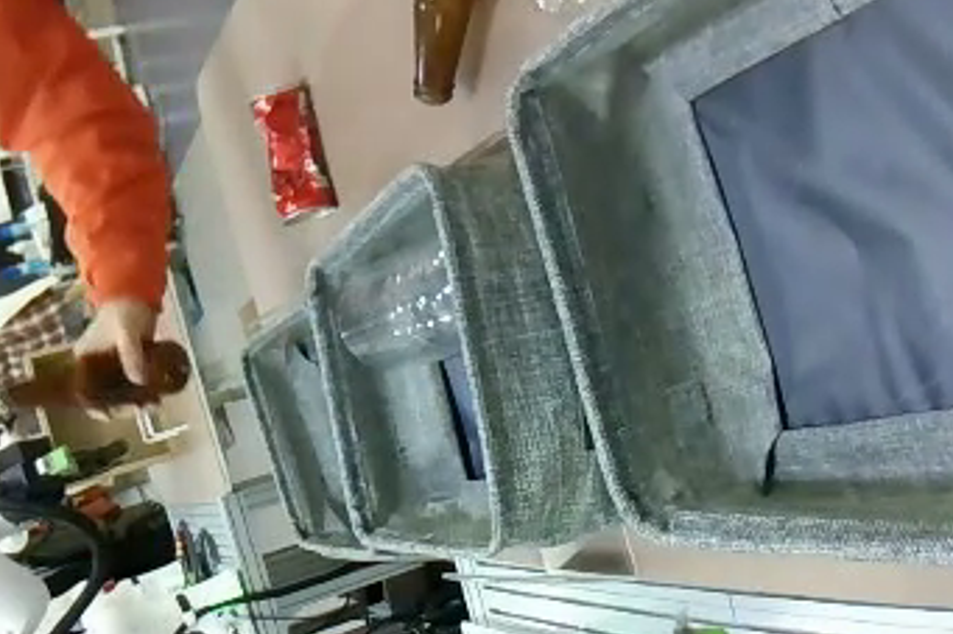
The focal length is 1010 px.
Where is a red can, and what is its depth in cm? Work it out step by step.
Location: (283, 115)
Edges: (277, 93), (309, 214)
Apparent span = √((309 − 277)² + (214 − 93)²) = 125 px
Physical span ≈ 11.8 cm
Distance from the camera = focal length × physical span ÷ apparent span = 1010 × 11.8 ÷ 125 = 95.3 cm
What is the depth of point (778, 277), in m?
0.427
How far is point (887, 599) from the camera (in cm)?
41.9
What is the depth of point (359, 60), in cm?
78.8
